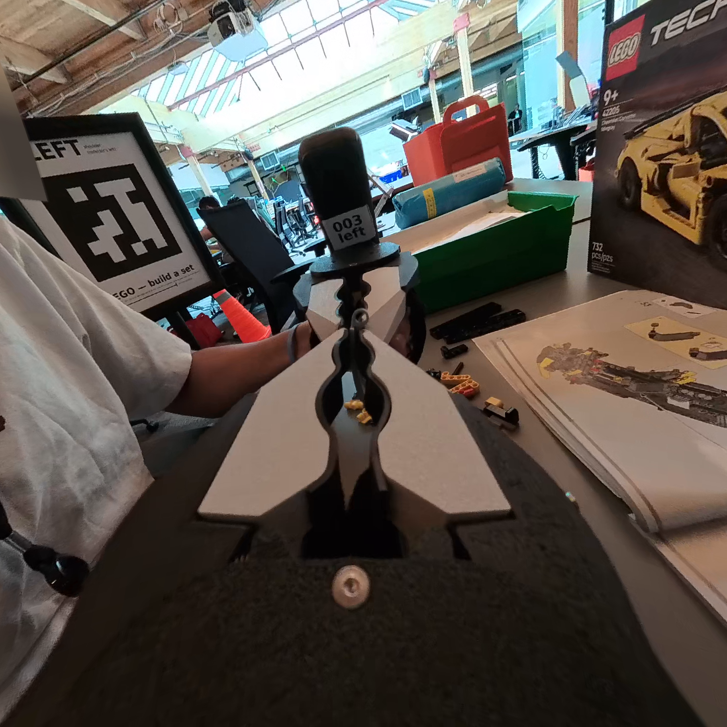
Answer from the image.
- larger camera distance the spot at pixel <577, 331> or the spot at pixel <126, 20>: The spot at pixel <126, 20>.
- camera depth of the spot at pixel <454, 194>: 111.4 cm.
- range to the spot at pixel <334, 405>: 10.6 cm.
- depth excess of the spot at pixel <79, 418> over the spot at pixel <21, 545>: 7.2 cm.
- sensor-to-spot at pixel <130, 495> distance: 31.7 cm.
